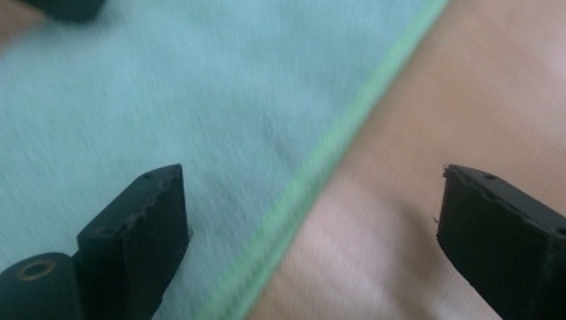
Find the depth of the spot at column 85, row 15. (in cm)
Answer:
12.5cm.
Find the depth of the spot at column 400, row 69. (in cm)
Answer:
13.7cm.
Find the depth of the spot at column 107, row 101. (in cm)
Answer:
12.9cm.
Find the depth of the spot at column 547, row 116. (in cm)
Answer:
12.9cm.
